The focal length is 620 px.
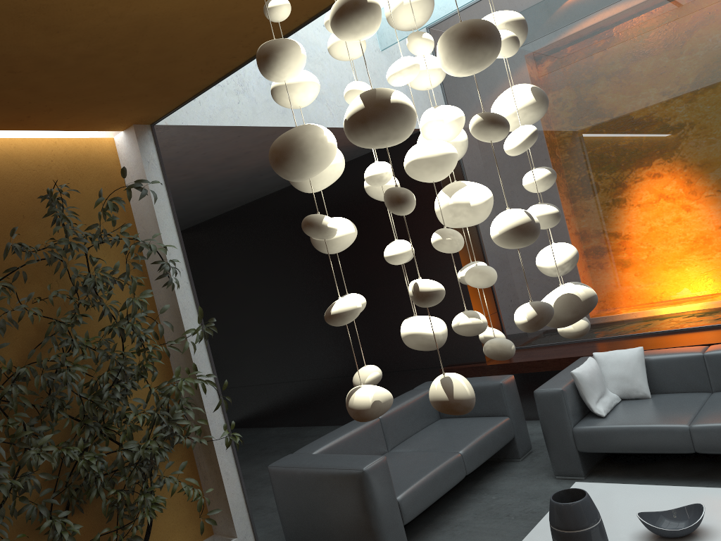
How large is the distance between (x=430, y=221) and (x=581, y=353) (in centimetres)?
194

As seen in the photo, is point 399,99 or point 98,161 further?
point 98,161

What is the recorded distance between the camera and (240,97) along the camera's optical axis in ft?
14.7

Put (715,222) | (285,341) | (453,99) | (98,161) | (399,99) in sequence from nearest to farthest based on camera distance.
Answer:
(399,99)
(98,161)
(715,222)
(453,99)
(285,341)

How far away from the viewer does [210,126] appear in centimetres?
426

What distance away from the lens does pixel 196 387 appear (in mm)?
3662

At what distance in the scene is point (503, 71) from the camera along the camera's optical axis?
20.0 ft

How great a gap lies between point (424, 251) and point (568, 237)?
141 centimetres

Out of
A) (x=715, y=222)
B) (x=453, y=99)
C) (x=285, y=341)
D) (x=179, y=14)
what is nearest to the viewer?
(x=179, y=14)

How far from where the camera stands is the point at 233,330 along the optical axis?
875 centimetres

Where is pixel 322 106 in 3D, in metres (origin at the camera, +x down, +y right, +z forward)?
(-1.34, -0.31, 5.12)

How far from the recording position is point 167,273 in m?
3.68

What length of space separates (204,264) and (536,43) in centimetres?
537

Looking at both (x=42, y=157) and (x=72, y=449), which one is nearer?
(x=72, y=449)

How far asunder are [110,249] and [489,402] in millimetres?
3108

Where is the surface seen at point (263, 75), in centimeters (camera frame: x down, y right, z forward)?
(-43, -21, 138)

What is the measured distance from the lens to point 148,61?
2.95 meters

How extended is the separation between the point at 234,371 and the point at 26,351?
563 cm

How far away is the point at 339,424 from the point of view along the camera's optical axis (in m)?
7.70

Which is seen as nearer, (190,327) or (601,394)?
(190,327)

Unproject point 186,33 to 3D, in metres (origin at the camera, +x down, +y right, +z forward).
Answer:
(-1.04, -0.76, 2.75)

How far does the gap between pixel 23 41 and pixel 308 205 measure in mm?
5014

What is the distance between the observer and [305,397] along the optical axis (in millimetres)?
8024
